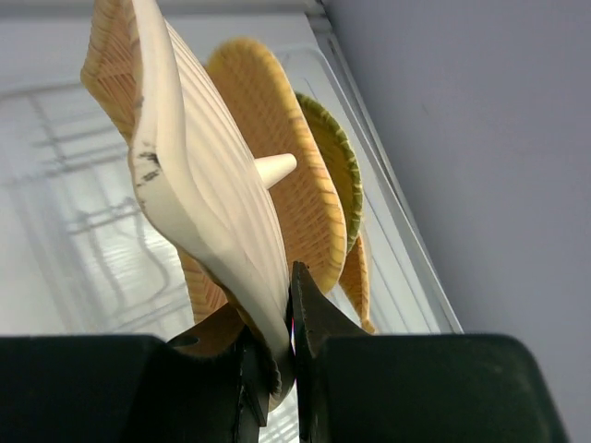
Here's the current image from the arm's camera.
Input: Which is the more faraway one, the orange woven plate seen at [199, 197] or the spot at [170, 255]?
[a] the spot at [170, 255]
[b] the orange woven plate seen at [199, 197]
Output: a
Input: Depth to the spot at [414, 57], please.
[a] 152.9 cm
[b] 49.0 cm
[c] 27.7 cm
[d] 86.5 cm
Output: b
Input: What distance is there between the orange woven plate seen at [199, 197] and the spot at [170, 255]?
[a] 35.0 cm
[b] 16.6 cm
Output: a
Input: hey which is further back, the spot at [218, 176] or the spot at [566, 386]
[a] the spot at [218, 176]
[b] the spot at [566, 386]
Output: b
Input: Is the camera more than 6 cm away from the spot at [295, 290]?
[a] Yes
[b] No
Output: a
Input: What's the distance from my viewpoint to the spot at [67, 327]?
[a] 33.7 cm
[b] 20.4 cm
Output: a
